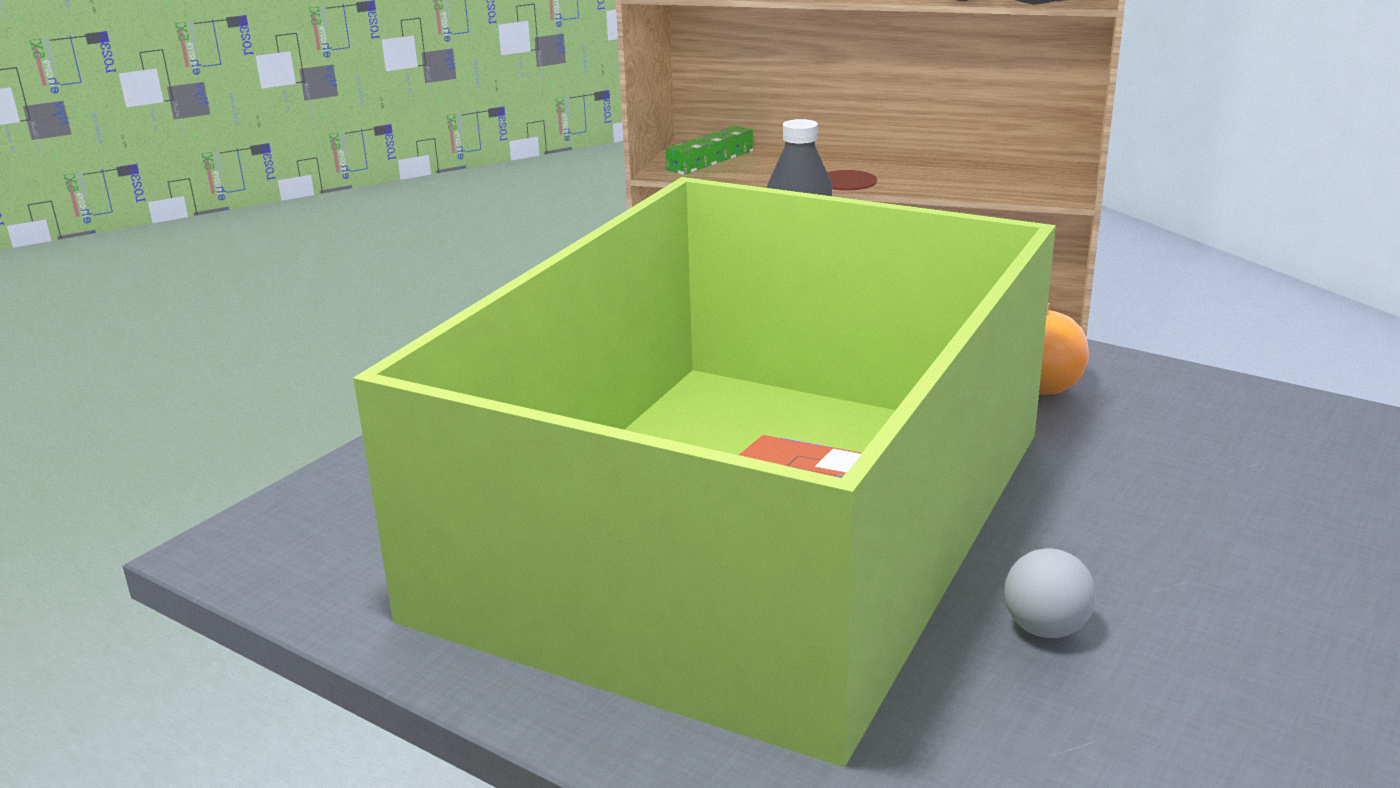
**What distance is the spot at (880, 595) from the camera at (centimeters)? No need to be exact.**
about 69 centimeters

**Distance of the ball near (1050, 593) from the lens (centimeters)? No need to be exact.**
about 76 centimeters

**From where this photo was taken, how far away is the spot at (777, 568) (centimeters)? No need to be exact.**
about 66 centimeters

**i need the depth for the spot at (746, 270)
I need it in centimeters. No need to be exact.**
about 106 centimeters

**If you measured from the camera, how much farther would the spot at (1298, 360) be than the spot at (223, 684) (centimeters)? No need to be exact.**
about 93 centimeters

**Which is closer to the camera if you compare the spot at (51, 76) and the spot at (489, 519)?**
the spot at (489, 519)

